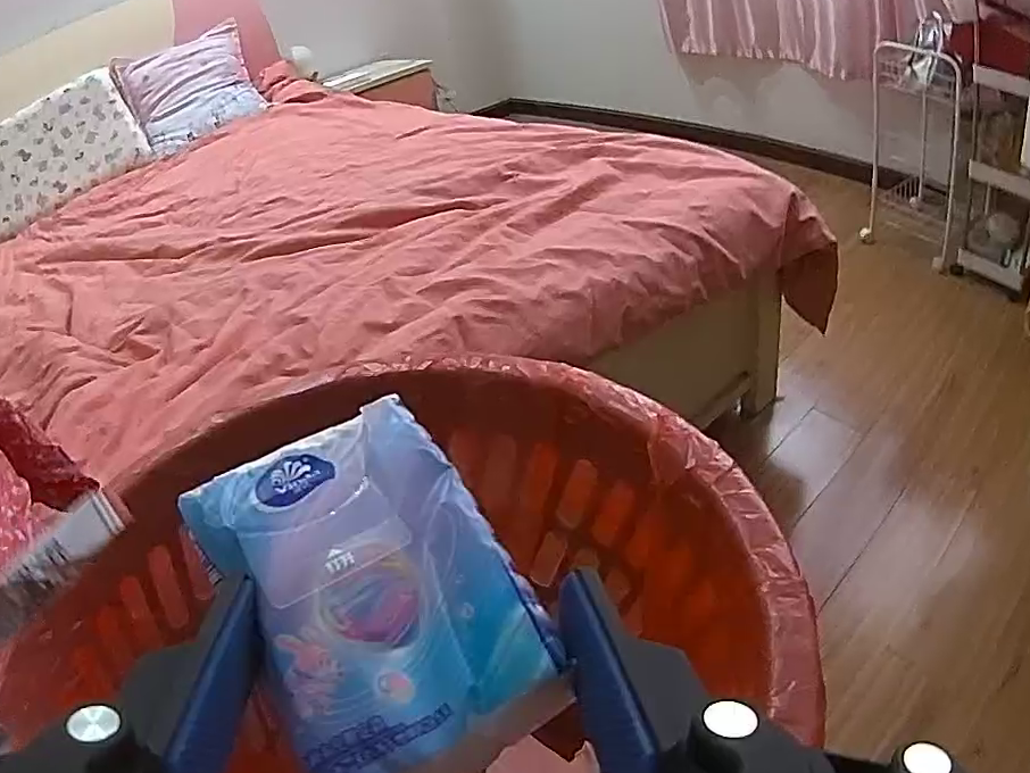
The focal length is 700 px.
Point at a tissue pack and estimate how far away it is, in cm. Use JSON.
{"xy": [415, 655], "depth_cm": 10.6}
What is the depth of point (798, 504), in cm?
101.1
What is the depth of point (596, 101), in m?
2.57
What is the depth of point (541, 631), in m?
0.11
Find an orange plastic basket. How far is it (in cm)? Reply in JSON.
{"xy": [579, 471], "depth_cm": 26.7}
